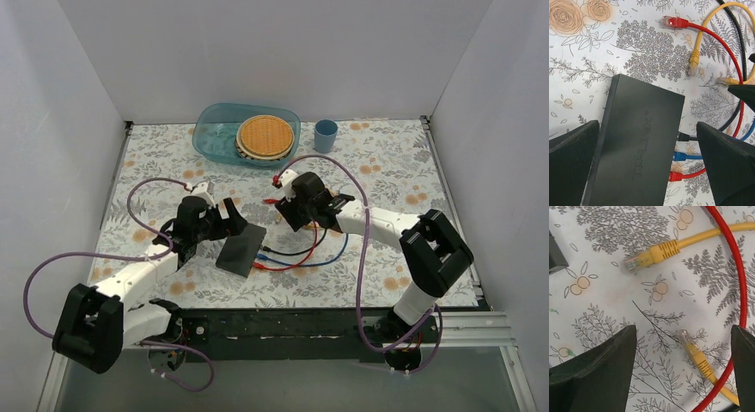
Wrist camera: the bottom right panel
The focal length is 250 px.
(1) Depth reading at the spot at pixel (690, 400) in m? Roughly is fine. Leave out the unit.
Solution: 0.21
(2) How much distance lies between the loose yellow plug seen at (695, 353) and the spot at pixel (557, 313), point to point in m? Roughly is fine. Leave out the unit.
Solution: 0.11
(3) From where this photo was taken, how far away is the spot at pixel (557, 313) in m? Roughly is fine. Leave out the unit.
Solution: 0.20
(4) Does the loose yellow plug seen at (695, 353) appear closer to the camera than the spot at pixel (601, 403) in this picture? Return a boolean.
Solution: False
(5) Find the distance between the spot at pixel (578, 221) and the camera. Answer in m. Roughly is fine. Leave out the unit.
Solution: 0.19
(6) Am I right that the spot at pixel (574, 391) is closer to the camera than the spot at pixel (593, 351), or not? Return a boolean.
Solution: True
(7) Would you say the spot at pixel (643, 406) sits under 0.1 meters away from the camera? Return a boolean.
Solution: False
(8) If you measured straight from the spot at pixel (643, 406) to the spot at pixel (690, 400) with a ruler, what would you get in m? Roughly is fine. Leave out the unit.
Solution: 0.04
